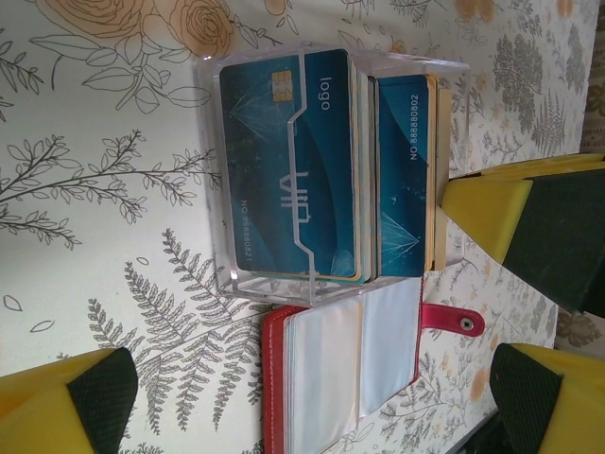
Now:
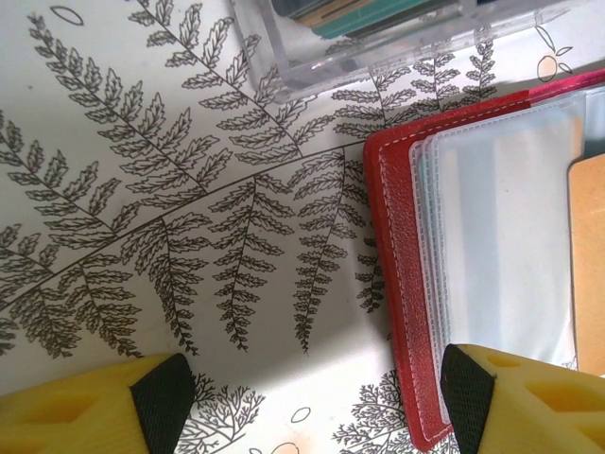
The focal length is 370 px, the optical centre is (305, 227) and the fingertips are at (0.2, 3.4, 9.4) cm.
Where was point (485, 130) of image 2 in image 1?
[319, 311]
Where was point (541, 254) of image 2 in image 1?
[341, 370]
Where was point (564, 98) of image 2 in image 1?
[355, 295]
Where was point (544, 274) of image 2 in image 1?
[342, 379]
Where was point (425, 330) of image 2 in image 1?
[281, 415]
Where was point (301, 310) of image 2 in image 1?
[218, 404]
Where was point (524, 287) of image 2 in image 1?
[332, 388]
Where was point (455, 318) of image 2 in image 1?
[297, 407]
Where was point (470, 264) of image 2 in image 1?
[306, 376]
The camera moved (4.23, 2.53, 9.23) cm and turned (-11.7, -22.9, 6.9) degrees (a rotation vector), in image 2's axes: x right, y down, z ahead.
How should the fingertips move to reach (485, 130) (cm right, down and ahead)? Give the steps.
Match in image 1: (319, 311)
Lens distortion: small
Corrected for the turn = (319, 311) rotated by (11.7, 22.9, -6.9) degrees = (482, 226)
Parallax in y = 226 − 130 = 96 px
Pixels from centre = 226 − 227 = -1 px
Depth = (focal length × move down − pixels from centre × move ahead) / parallax = (370 × 2.53 − (-1) × 9.23) / 96 = (936.1 − (-9.23)) / 96 = 945.33 / 96 = 9.8 cm
Right of the camera = (x − centre x) × depth / focal length = (485 − 305) × 9.8 / 370 = 4.8 cm
Down from the camera = (y − centre y) × depth / focal length = (130 − 227) × 9.8 / 370 = -2.6 cm
From the fingertips = (right, down, depth) − fingertips = (4.8, -2.6, 9.8) − (0.2, 3.4, 9.4) = (4.6, -6.0, 0.4) cm
Between the fingers? no
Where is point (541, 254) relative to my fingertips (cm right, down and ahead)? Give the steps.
Match in image 1: (341, 370)
Lens distortion: small
Corrected for the turn = (341, 370) rotated by (11.7, 22.9, -6.9) degrees = (513, 286)
Parallax in y = 286 − 254 = 32 px
Pixels from centre = 286 − 227 = 59 px
Depth = (focal length × move down − pixels from centre × move ahead) / parallax = (370 × 2.53 − 59 × 9.23) / 32 = (936.1 − 544.57) / 32 = 391.53 / 32 = 12.2 cm
Right of the camera = (x − centre x) × depth / focal length = (541 − 305) × 12.2 / 370 = 7.8 cm
Down from the camera = (y − centre y) × depth / focal length = (254 − 227) × 12.2 / 370 = 0.9 cm
From the fingertips = (right, down, depth) − fingertips = (7.8, 0.9, 12.2) − (0.2, 3.4, 9.4) = (7.6, -2.5, 2.8) cm
Between the fingers? no
